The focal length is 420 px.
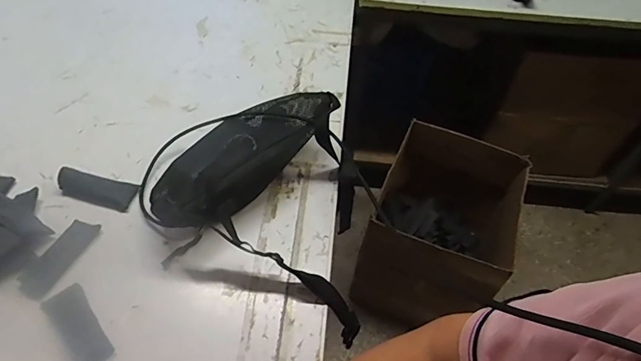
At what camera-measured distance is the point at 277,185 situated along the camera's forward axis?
633 mm

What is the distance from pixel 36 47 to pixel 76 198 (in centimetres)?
41.0

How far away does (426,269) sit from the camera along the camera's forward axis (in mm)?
991

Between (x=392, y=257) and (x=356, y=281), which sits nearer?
(x=392, y=257)

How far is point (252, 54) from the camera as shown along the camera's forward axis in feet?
2.697

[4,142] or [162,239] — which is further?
[4,142]

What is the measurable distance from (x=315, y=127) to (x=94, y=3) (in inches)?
26.17

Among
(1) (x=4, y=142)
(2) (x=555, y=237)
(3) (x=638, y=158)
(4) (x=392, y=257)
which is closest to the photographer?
(1) (x=4, y=142)

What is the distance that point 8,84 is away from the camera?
2.437ft

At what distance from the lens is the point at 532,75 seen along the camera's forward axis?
1.124 m

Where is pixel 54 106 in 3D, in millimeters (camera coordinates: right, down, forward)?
(-450, -125, 718)

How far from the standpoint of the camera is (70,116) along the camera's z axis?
0.708 metres

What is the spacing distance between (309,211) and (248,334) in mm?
192

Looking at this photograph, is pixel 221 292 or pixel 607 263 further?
pixel 607 263

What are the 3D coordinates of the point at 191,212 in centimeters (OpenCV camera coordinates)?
(-15.6, 3.9, 51.4)

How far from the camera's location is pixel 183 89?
75.0 cm

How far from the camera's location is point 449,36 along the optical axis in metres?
1.091

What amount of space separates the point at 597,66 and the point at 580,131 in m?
0.271

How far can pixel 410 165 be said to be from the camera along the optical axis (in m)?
1.261

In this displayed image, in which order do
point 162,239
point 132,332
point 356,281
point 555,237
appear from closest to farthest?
point 132,332 < point 162,239 < point 356,281 < point 555,237

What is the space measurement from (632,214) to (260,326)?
5.198 feet

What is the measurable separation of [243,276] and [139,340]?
137 millimetres

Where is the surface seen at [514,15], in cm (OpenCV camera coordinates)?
(43.5, -37.1, 95.1)
